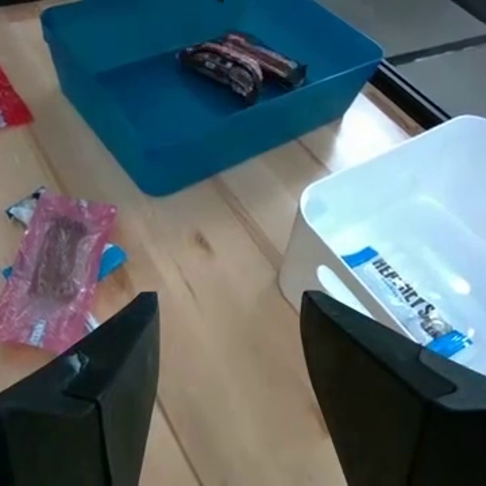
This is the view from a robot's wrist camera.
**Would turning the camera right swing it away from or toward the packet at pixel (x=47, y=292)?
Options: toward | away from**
away from

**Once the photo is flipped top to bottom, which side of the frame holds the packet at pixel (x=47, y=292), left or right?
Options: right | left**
left

